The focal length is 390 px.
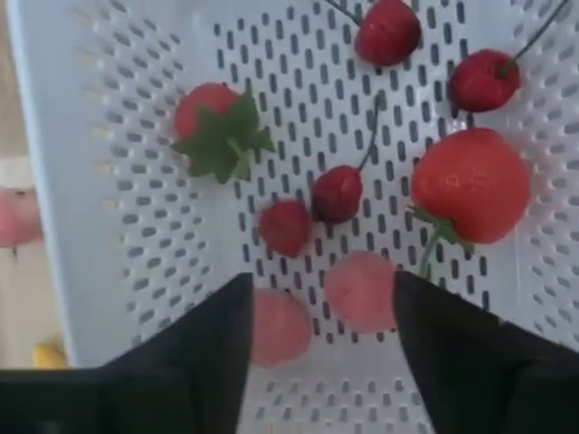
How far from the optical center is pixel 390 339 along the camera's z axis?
0.556 feet

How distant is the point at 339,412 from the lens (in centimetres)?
14.9

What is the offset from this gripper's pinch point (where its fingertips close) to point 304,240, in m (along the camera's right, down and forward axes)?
(-0.004, -0.009, 0.052)

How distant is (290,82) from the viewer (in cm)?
16.7

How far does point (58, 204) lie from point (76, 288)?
0.023 m

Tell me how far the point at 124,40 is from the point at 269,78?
0.061 metres

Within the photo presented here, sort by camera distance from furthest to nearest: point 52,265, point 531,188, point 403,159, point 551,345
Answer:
point 403,159, point 531,188, point 52,265, point 551,345

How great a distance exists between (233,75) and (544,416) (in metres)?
0.160

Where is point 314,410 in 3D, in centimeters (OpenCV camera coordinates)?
(1.0, 7.5, 15.1)

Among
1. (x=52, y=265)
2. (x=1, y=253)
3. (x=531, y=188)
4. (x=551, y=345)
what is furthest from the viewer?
(x=1, y=253)

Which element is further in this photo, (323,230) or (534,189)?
(323,230)

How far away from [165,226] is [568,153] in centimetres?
13.6

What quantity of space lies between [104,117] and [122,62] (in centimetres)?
2.3

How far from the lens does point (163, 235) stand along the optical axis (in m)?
0.144

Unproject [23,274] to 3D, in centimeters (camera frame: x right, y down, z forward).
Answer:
(-14.3, 3.1, 20.7)

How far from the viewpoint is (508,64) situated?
13.3 centimetres

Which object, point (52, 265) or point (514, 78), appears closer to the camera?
point (52, 265)

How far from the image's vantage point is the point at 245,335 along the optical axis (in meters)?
0.089

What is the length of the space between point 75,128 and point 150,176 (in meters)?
0.035

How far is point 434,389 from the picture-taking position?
0.082 meters

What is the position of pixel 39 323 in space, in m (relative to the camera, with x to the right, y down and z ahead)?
(-0.135, 0.058, 0.208)

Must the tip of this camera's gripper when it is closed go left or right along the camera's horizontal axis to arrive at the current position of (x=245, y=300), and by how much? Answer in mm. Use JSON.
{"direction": "left", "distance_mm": 20}

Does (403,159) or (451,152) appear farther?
(403,159)

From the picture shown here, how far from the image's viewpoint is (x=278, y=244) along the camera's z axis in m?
0.159

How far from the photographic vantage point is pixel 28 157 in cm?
20.0

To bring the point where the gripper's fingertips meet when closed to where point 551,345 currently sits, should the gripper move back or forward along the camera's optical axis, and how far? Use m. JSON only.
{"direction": "back", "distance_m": 0.044}

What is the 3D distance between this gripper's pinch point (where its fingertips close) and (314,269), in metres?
0.063
